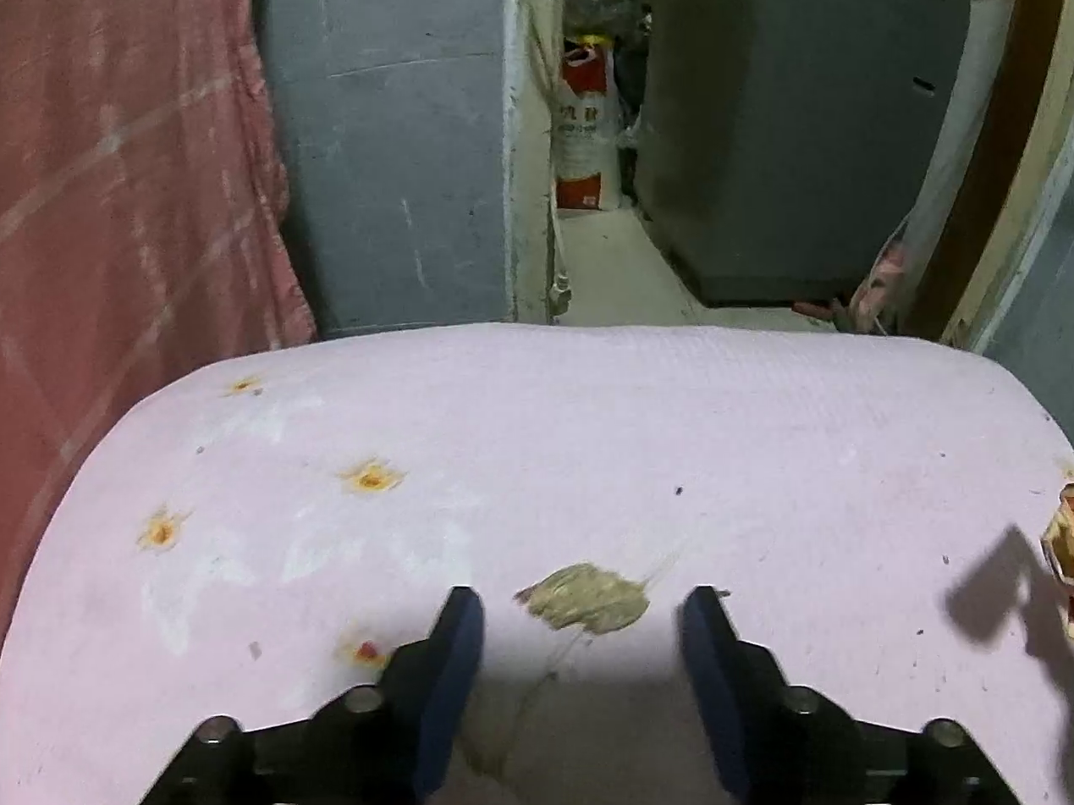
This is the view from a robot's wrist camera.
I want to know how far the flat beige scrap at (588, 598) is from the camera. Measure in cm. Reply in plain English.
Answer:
In camera coordinates, the flat beige scrap at (588, 598) has a depth of 12.6 cm.
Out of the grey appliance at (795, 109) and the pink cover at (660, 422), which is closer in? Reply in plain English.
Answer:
Between the grey appliance at (795, 109) and the pink cover at (660, 422), the one more in the foreground is the pink cover.
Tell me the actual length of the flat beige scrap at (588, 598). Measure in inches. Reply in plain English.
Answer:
Based on the photo, the length of the flat beige scrap at (588, 598) is estimated at 1.2 in.
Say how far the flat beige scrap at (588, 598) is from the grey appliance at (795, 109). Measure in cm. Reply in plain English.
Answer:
The distance of the flat beige scrap at (588, 598) from the grey appliance at (795, 109) is about 93.1 cm.
